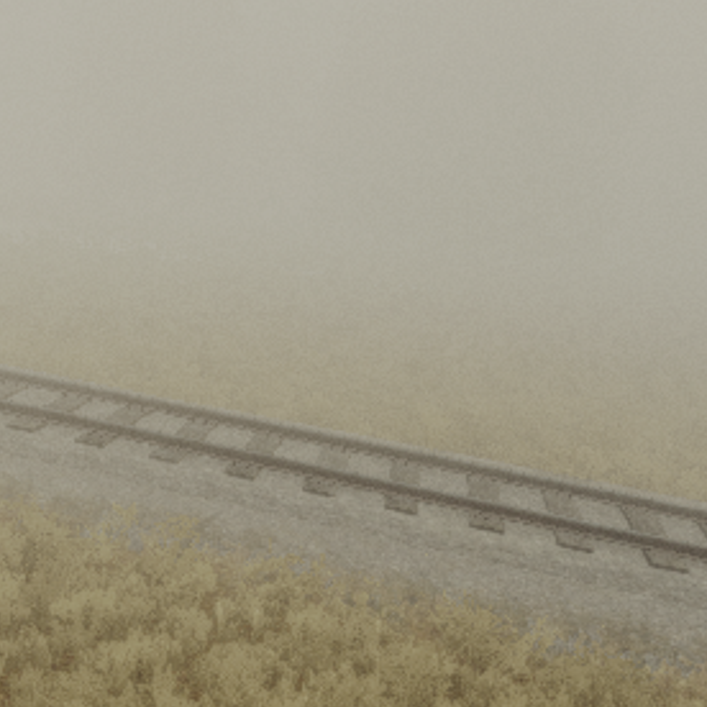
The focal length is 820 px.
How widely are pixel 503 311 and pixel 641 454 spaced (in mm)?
19092

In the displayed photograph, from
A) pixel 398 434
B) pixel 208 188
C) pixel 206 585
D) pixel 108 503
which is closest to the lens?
pixel 206 585

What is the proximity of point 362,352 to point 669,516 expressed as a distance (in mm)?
11087

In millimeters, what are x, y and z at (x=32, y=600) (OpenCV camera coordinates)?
(-3146, 2418, 7460)

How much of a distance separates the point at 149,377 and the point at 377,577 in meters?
9.43

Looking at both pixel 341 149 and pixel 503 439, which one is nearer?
pixel 503 439

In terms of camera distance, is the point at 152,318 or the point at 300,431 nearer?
the point at 300,431

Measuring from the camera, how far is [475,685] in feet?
25.4

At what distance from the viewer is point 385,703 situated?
23.3ft

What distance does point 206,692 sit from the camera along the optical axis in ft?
21.8

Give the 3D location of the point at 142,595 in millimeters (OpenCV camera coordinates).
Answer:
(-2204, 2527, 8114)

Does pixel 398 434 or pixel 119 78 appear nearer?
pixel 398 434

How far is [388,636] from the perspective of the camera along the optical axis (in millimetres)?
8458

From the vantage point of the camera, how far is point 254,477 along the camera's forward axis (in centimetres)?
1077

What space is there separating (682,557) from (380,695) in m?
4.88

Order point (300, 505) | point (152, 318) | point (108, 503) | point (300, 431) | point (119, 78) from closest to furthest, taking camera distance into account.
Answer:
point (108, 503) < point (300, 505) < point (300, 431) < point (152, 318) < point (119, 78)

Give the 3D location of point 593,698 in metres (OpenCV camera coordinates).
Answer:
(2.26, 3.32, 7.98)

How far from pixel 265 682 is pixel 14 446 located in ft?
17.3
